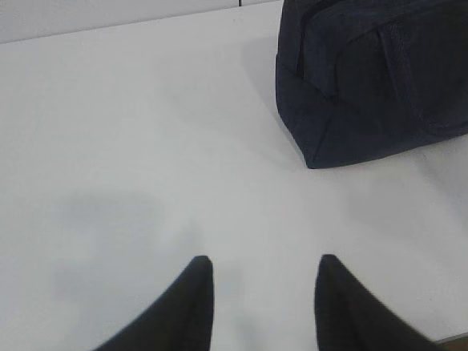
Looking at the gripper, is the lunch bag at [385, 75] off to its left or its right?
right

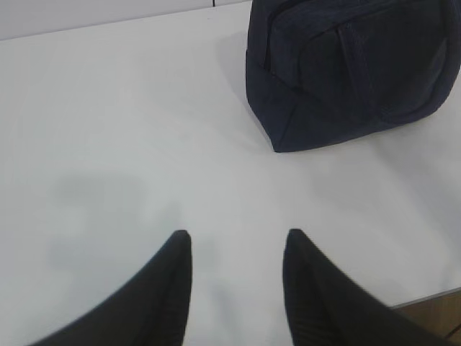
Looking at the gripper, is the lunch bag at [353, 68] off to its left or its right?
right

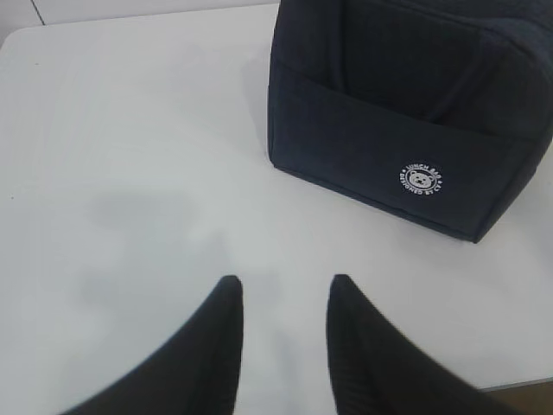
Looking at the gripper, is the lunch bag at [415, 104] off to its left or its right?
right

